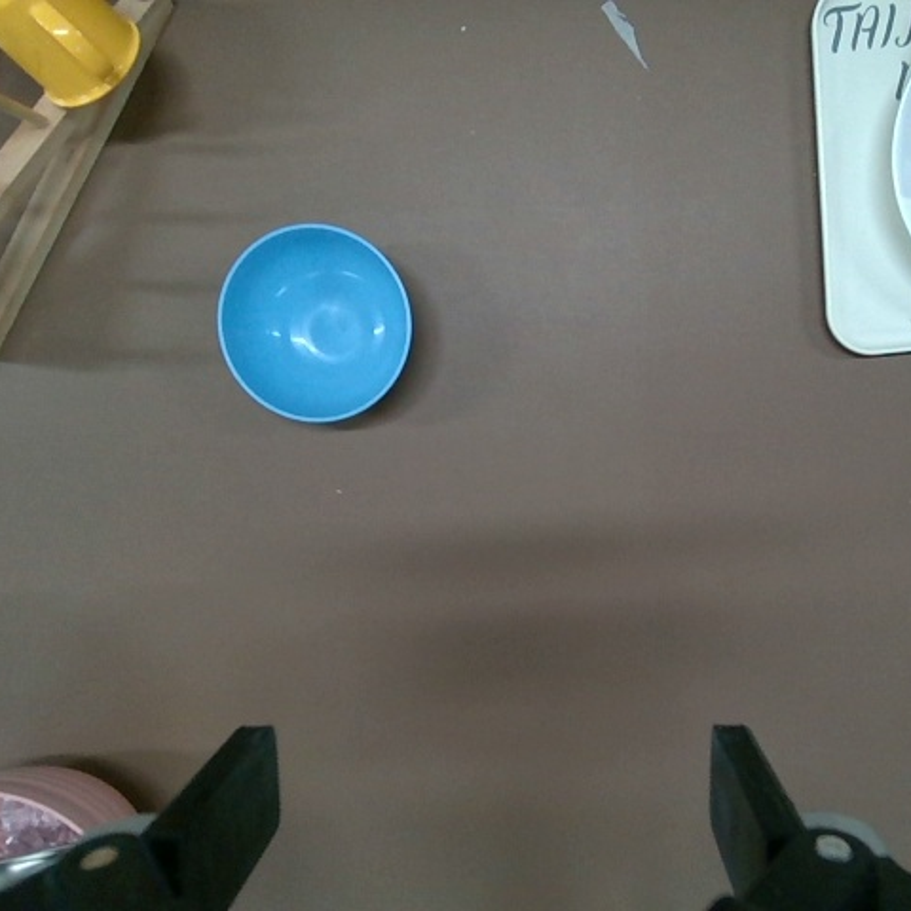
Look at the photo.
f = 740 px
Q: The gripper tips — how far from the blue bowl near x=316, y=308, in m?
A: 0.447 metres
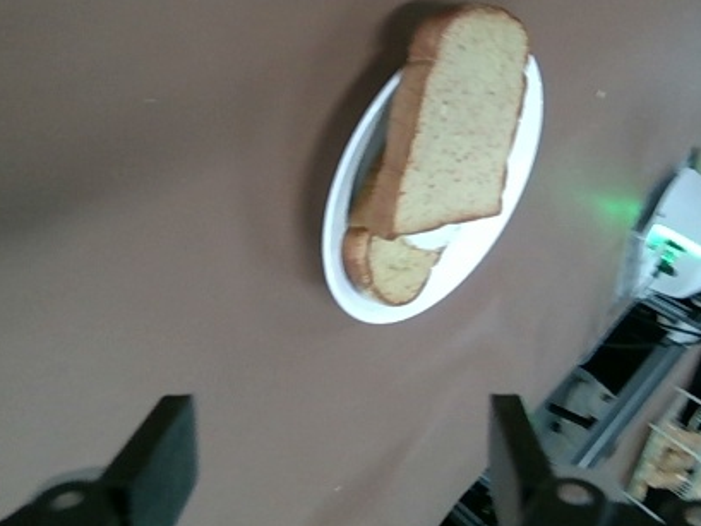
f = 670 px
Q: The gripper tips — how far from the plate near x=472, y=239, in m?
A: 0.380 metres
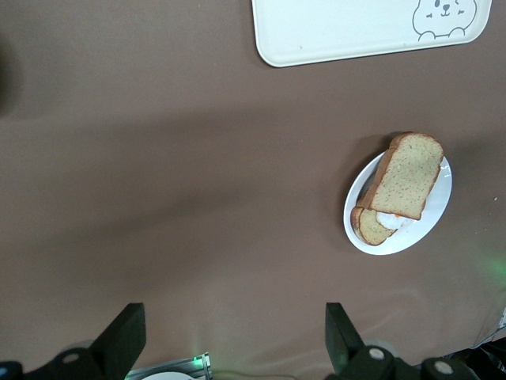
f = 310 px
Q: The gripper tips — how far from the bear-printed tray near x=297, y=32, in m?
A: 0.390 metres
